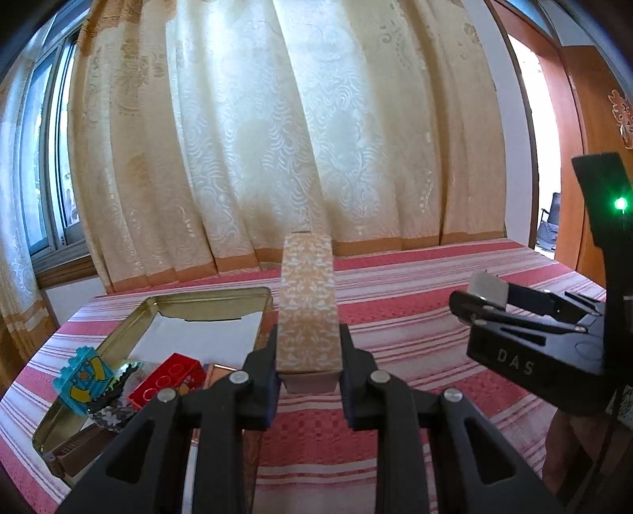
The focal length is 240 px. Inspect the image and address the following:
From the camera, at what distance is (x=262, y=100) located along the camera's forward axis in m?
0.35

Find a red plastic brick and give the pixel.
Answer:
[165,382]

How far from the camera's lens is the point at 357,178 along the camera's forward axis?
1.431ft

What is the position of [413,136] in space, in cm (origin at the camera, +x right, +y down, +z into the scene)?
(21.3, -27.6, 40.9)

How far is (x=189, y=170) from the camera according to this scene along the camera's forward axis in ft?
1.28

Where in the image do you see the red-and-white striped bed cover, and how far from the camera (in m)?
[395,300], 0.328 m

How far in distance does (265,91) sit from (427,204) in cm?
40.5

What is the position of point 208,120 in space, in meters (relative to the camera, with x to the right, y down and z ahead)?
(-0.185, -0.274, 0.351)

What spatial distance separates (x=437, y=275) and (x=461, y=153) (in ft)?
0.96

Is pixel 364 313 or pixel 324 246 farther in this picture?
pixel 364 313

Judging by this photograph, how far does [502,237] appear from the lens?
1.716 feet

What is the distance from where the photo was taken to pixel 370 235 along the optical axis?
49.3 centimetres

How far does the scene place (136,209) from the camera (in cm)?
39.6

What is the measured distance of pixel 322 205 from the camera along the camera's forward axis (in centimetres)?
45.1

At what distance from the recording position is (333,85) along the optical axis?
0.35 metres

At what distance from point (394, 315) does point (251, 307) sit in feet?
0.61

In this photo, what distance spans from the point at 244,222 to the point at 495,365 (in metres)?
0.47

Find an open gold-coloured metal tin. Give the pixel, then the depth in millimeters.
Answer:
[131, 328], 250 millimeters

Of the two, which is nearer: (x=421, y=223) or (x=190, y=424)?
(x=190, y=424)

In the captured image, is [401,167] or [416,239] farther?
[416,239]
